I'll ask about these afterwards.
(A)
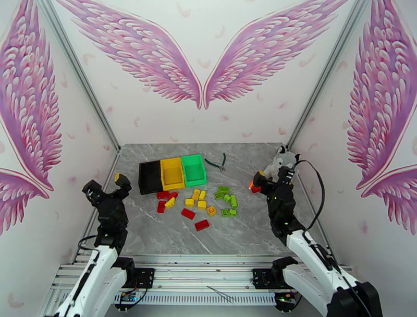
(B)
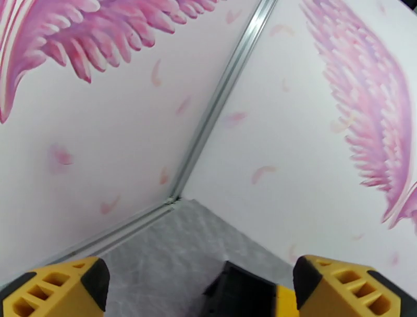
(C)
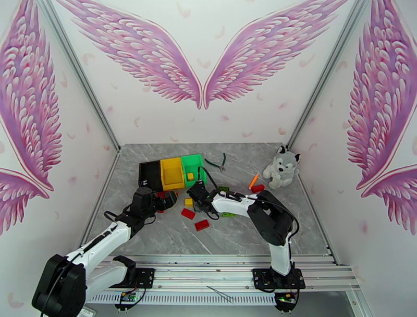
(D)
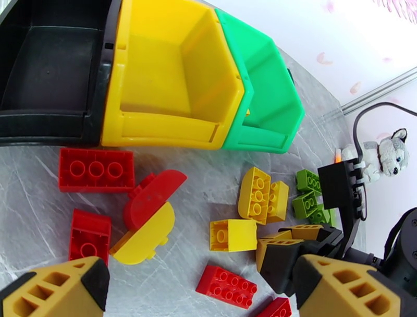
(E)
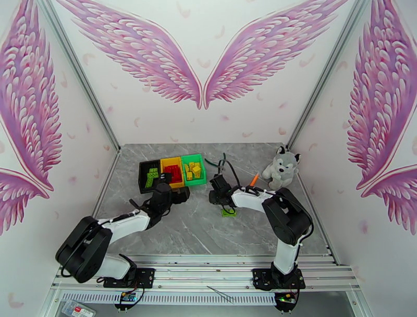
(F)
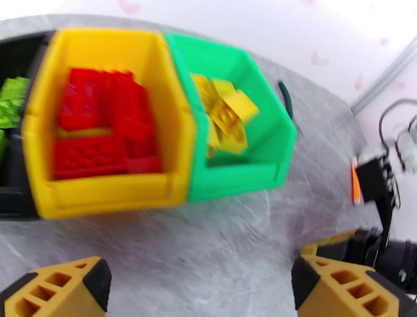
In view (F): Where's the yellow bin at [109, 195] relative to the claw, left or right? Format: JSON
{"answer": "left"}
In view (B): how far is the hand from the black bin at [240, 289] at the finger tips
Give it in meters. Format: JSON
{"answer_m": 0.355}
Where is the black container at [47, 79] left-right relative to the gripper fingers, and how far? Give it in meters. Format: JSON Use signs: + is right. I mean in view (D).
{"right_m": -0.159}
